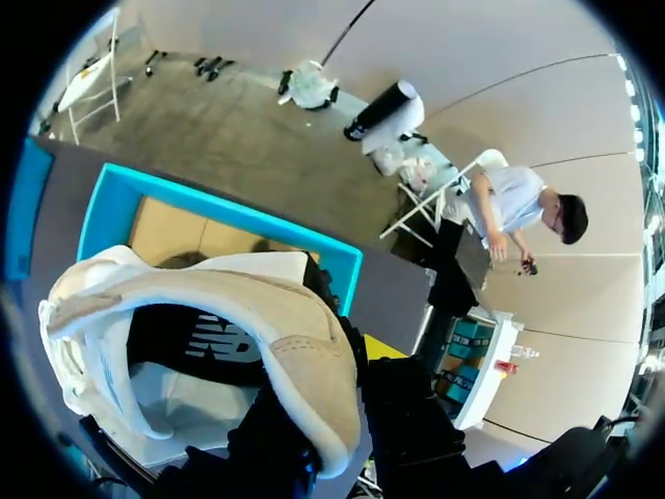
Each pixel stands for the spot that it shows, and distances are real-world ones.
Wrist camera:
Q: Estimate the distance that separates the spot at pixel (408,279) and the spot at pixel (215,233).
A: 43.0 cm
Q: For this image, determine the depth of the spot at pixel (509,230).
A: 98.1 cm
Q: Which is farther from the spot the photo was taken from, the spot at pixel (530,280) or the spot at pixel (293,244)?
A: the spot at pixel (530,280)
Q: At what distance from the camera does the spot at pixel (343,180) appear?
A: 129.7 cm
